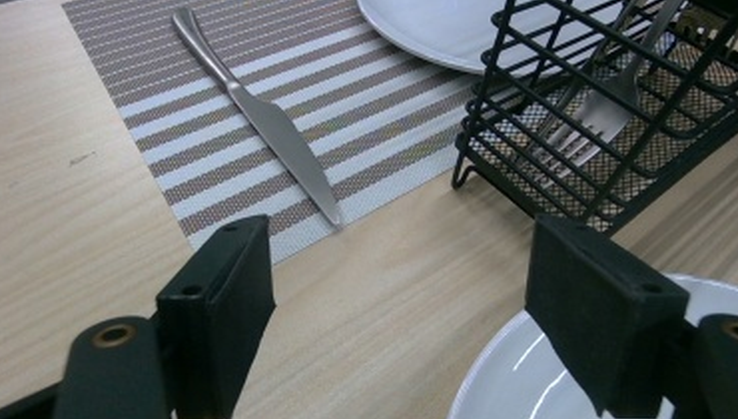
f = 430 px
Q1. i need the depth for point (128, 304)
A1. Point (128, 304) sits 0.187 metres from the camera.

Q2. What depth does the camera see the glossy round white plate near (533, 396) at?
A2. The estimated depth of the glossy round white plate near (533, 396) from the camera is 0.157 metres.

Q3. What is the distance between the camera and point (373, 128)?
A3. Point (373, 128) appears at a camera distance of 0.259 metres.

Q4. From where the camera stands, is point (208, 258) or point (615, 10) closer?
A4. Of point (208, 258) and point (615, 10), nearest the camera position is point (208, 258).

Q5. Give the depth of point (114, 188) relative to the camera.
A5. Point (114, 188) appears at a camera distance of 0.225 metres.

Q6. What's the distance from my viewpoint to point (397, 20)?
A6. Measured from the camera, point (397, 20) is 0.320 metres away.

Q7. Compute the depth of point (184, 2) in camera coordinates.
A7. The depth of point (184, 2) is 0.340 metres.

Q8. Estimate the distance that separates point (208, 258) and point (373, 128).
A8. Point (208, 258) and point (373, 128) are 0.191 metres apart.

